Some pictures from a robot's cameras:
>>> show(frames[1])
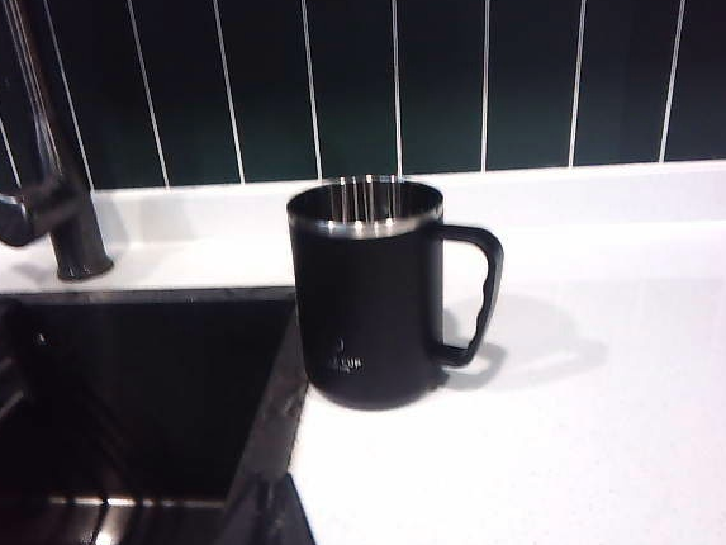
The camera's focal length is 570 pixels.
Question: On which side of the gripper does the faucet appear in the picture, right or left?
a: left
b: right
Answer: a

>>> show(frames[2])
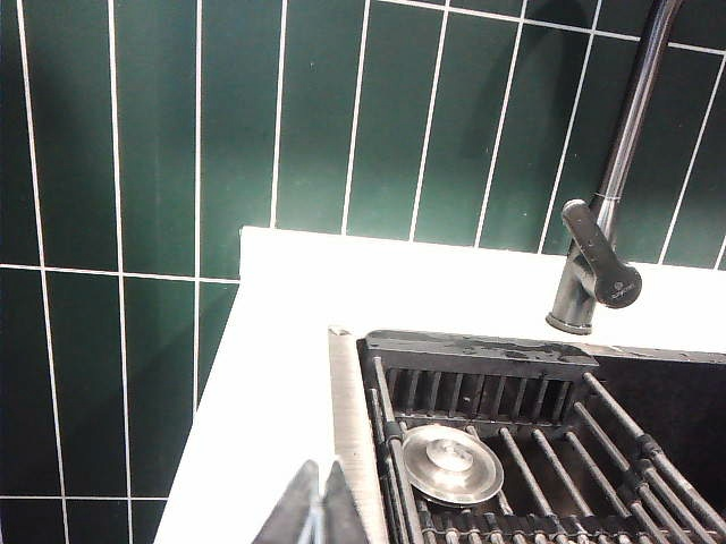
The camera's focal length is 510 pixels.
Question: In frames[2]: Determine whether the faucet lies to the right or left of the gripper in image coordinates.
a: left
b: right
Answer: b

